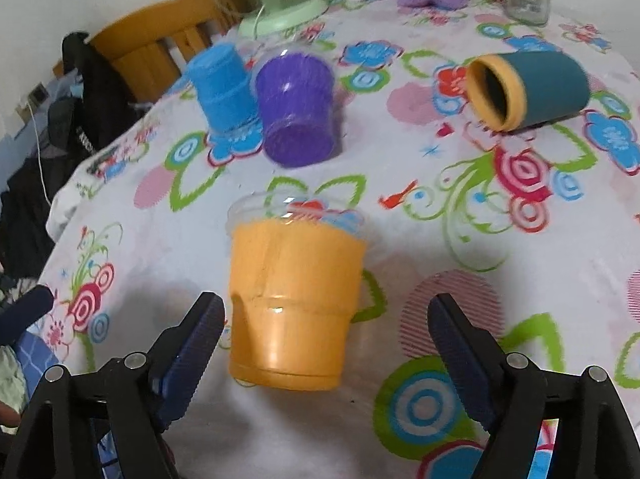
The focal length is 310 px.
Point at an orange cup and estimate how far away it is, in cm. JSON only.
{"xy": [293, 299], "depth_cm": 11.8}
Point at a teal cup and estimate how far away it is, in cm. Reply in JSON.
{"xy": [527, 90], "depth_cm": 17.4}
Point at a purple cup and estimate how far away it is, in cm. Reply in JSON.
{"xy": [298, 110], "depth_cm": 20.4}
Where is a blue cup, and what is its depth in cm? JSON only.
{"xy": [225, 92], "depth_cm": 26.0}
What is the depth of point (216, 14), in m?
0.559
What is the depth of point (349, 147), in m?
0.244
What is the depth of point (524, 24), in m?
0.326
